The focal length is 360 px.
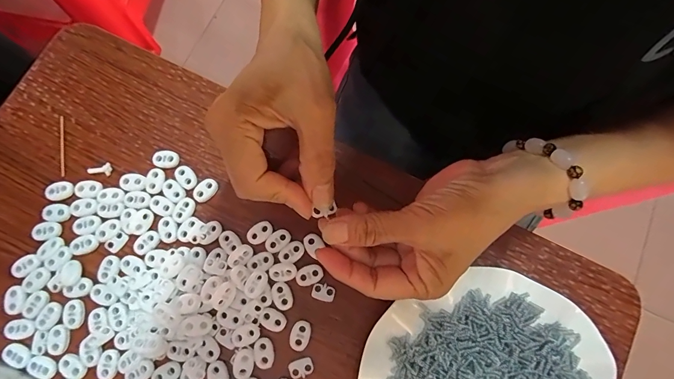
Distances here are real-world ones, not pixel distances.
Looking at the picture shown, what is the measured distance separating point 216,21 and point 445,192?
36.85 inches

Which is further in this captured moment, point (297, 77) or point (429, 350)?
point (429, 350)

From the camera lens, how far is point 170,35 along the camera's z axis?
95.6 cm

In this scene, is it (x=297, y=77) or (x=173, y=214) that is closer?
(x=297, y=77)

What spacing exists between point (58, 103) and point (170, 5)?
78.0cm

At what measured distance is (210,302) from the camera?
287 mm

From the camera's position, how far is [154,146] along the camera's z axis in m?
0.335

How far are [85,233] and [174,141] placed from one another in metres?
0.107

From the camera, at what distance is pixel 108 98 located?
34.6 cm

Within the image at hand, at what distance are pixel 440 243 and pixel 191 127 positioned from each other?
0.247 metres

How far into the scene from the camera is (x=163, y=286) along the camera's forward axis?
0.950 ft

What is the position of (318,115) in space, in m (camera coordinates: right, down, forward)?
(-0.011, -0.044, 0.212)

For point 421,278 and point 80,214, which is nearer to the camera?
point 421,278

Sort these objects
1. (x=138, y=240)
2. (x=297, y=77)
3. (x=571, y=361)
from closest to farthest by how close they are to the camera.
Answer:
(x=297, y=77), (x=571, y=361), (x=138, y=240)

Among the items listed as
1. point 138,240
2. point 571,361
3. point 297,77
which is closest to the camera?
point 297,77

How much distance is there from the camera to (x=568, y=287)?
301mm

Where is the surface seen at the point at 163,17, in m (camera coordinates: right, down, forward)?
(-0.463, -0.458, 0.962)

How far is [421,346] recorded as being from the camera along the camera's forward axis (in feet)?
0.903

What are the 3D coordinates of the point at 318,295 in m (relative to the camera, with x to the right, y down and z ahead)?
(-0.015, 0.088, 0.298)

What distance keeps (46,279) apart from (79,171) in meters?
0.094

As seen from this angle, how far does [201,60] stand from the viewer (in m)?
0.940

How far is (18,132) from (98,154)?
0.266ft

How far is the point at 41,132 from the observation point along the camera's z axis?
0.337 m
